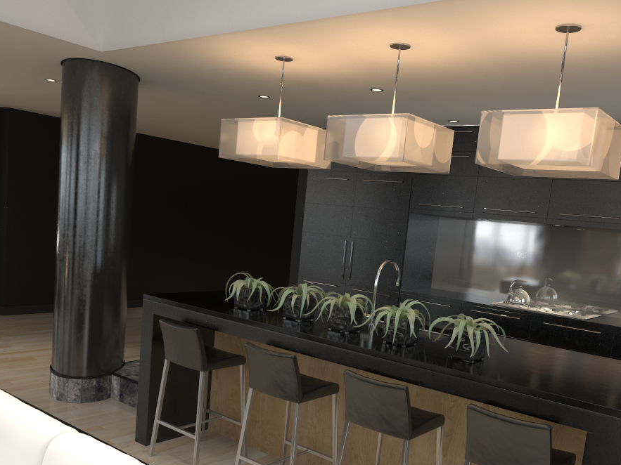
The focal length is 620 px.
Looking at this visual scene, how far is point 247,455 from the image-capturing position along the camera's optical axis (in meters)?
4.24

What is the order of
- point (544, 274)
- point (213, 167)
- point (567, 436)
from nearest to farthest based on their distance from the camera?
point (567, 436), point (544, 274), point (213, 167)

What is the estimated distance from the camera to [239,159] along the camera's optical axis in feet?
14.6

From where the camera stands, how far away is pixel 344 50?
3.99 meters

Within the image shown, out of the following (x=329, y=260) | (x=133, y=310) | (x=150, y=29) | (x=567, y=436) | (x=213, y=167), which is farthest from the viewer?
(x=213, y=167)

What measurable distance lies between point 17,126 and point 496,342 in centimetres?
716

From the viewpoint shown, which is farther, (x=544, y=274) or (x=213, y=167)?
(x=213, y=167)

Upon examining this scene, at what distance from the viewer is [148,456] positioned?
160 inches

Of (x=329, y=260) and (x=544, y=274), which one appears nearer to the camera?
(x=544, y=274)

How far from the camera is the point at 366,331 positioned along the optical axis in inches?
142

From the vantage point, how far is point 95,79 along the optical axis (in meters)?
4.99

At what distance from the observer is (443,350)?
3242 mm

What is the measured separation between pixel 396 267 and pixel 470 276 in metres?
3.13

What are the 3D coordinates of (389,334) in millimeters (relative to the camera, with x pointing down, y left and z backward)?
(552, -430, -3314)

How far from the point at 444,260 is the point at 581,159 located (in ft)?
14.0

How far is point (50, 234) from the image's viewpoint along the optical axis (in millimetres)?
8832

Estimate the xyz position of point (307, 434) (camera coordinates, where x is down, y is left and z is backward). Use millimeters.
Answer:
(1363, 20, -4071)

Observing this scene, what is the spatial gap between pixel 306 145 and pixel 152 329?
1.62 m

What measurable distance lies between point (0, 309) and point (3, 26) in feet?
17.2

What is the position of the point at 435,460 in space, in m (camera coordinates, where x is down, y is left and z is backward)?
(1.32, -0.73, -3.47)

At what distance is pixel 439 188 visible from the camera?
6.34m

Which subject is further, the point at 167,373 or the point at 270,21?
the point at 167,373

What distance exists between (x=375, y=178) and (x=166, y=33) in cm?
316
